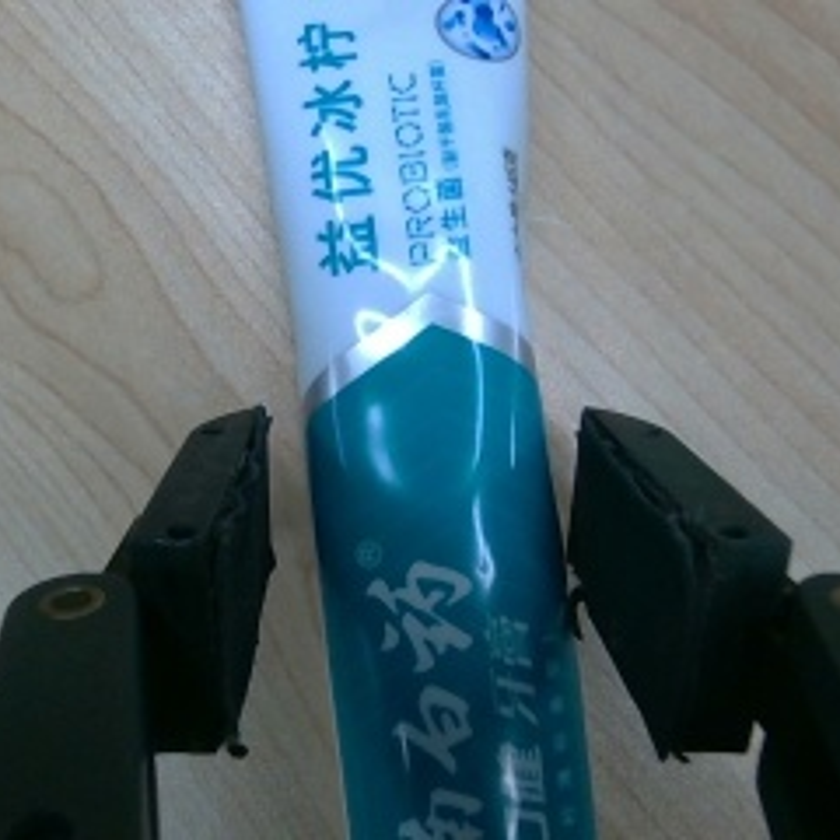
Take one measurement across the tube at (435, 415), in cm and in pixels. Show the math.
True span ≈ 3.1 cm
Edges: (307, 427), (540, 407)
Span in the image = √((540 - 307)² + (427 - 407)²) = 234 px
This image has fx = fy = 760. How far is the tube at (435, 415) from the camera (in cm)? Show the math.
Depth = focal length · true span / span in the image = 760 · 3.1 / 234 = 10.1 cm
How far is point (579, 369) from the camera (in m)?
0.118
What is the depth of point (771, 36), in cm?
12.1
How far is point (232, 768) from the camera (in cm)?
11.5
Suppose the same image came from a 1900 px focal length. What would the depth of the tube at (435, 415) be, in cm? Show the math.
Depth = focal length · true span / span in the image = 1900 · 3.1 / 234 = 25.2 cm
